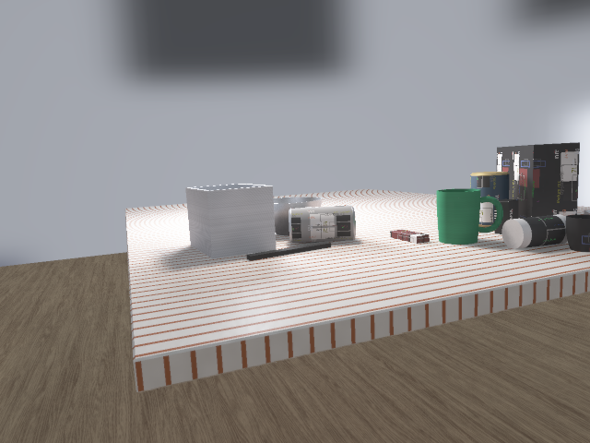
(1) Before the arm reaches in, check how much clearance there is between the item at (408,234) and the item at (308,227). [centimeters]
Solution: 6.8
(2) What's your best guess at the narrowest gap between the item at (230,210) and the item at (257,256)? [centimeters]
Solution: 3.7
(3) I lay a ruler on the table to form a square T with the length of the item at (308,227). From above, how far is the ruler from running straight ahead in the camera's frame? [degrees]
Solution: 2
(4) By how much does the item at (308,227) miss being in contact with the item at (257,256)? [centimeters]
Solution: 2.0
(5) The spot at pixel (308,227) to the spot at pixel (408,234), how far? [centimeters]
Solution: 18.1
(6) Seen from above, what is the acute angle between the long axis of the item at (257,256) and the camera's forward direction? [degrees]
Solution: 61
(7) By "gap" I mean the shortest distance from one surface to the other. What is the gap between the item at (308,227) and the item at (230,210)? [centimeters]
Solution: 3.4
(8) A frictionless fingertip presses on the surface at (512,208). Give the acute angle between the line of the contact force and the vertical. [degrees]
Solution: 90
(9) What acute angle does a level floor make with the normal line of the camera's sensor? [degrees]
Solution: 8
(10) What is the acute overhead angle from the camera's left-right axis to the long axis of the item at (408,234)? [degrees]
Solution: 66
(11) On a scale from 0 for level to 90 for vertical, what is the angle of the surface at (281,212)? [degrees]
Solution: 67
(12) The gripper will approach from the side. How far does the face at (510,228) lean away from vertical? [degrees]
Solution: 0
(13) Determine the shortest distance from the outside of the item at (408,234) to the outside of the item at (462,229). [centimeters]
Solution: 1.6
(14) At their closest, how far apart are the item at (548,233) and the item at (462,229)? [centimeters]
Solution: 2.1
